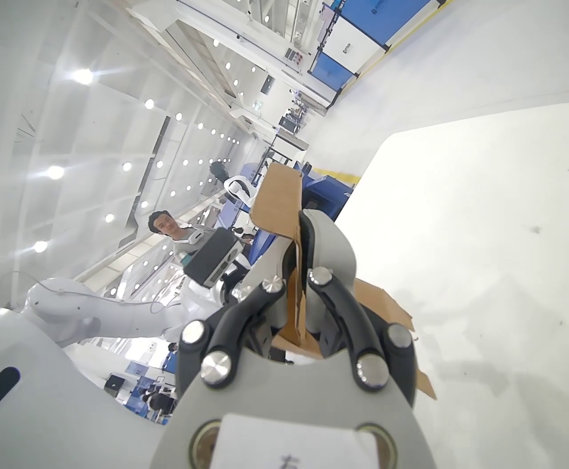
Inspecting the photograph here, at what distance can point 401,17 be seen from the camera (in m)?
3.136

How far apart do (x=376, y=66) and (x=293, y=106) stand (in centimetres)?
280.7

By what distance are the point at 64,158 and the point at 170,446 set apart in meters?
4.760

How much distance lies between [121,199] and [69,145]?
1.681 meters

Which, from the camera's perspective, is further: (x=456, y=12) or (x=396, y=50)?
(x=396, y=50)

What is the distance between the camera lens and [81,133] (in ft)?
10.305

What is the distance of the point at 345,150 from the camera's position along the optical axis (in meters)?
3.279

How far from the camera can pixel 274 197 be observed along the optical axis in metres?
0.125

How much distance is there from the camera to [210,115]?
635.5 cm

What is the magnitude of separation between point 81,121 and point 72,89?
1.590ft

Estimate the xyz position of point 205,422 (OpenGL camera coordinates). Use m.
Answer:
(-0.021, -0.049, -0.049)

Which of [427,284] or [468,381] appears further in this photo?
[427,284]

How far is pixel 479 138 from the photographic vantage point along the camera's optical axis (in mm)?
367

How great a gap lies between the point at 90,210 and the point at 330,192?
16.406ft

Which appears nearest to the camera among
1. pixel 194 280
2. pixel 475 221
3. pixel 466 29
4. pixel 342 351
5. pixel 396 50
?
pixel 342 351

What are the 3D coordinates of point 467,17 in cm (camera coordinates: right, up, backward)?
(175.5, 206.9, -192.7)

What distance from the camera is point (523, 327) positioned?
205 millimetres

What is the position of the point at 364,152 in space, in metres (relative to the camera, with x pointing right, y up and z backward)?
(0.903, 0.869, -2.608)

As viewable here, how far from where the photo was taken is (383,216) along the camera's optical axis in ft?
1.680

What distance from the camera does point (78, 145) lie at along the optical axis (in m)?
3.170

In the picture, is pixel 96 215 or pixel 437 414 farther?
pixel 96 215

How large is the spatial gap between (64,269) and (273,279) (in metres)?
5.694

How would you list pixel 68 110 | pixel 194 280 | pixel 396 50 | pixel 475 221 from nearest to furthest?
pixel 194 280, pixel 475 221, pixel 68 110, pixel 396 50
